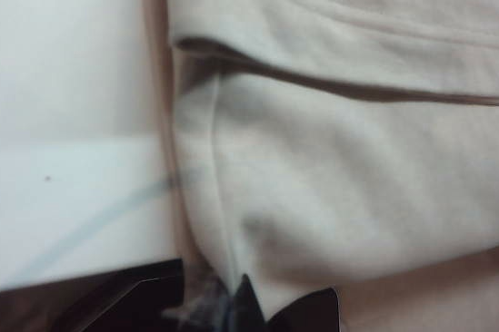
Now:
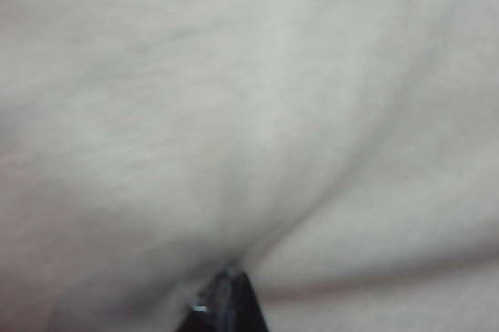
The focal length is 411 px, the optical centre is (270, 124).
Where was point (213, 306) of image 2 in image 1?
on the gripper
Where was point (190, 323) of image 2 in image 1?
on the gripper
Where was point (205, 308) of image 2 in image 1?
on the gripper
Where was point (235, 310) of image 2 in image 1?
on the gripper
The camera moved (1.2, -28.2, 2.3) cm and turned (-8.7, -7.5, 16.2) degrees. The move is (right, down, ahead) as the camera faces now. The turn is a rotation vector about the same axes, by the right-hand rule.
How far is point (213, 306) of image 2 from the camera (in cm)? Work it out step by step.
Same point in image 1: it moves with the camera, so can't triangulate
Depth ≈ 8.4 cm
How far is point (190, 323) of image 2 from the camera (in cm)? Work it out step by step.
Same point in image 1: it moves with the camera, so can't triangulate
Depth ≈ 7.9 cm
